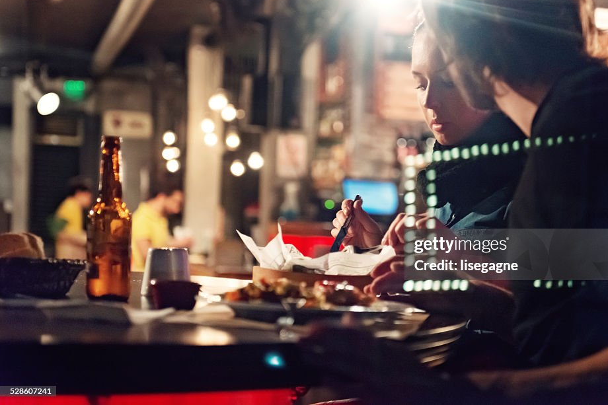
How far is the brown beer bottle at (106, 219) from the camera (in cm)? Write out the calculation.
Opposite edges: (109, 136), (108, 300)
True size ≈ 31.0 cm
Size in pixels = √((109 - 108)² + (300 - 136)²) = 164 px
Focal length ≈ 670 px
Depth = focal length × true size / size in pixels = 670 × 31.0 / 164 = 126.6 cm
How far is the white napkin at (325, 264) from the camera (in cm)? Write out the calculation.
Opposite edges: (240, 238), (395, 252)
True size ≈ 30.5 cm
Size in pixels = √((395 - 240)² + (252 - 238)²) = 156 px
Depth = focal length × true size / size in pixels = 670 × 30.5 / 156 = 131.0 cm
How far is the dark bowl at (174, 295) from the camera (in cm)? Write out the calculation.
Opposite edges: (148, 291), (198, 294)
True size ≈ 8.0 cm
Size in pixels = √((198 - 148)² + (294 - 291)²) = 50 px
Depth = focal length × true size / size in pixels = 670 × 8.0 / 50 = 107.2 cm
